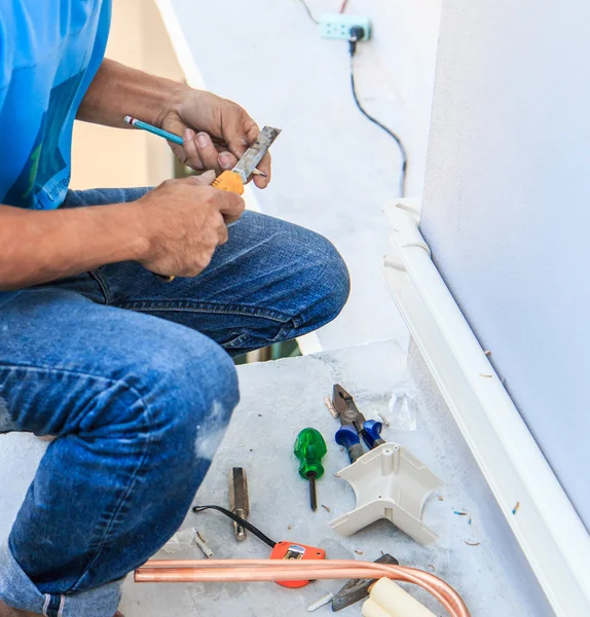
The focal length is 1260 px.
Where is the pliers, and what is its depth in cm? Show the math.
Location: (354, 425)
Edge pixels: (334, 385), (369, 448)
Apparent span = √((369 − 334)² + (448 − 385)²) = 72 px
Real span ≈ 9.1 cm
Depth = focal length × real span ÷ apparent span = 1260 × 9.1 ÷ 72 = 159.2 cm
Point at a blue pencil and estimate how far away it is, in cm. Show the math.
Location: (168, 136)
Edge pixels: (124, 118), (266, 175)
Apparent span = √((266 − 124)² + (175 − 118)²) = 153 px
Real span ≈ 17.8 cm
Depth = focal length × real span ÷ apparent span = 1260 × 17.8 ÷ 153 = 146.6 cm
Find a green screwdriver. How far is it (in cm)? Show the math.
Location: (310, 459)
Edge pixels: (308, 428), (314, 509)
Apparent span = √((314 − 308)² + (509 − 428)²) = 81 px
Real span ≈ 9.9 cm
Depth = focal length × real span ÷ apparent span = 1260 × 9.9 ÷ 81 = 154.0 cm
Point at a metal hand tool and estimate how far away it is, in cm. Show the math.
Location: (243, 170)
Edge pixels: (160, 277), (273, 129)
Apparent span = √((273 − 160)² + (277 − 129)²) = 186 px
Real span ≈ 21.3 cm
Depth = focal length × real span ÷ apparent span = 1260 × 21.3 ÷ 186 = 144.3 cm
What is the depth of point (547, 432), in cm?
133.8
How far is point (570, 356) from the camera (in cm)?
126.8
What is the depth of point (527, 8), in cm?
126.0
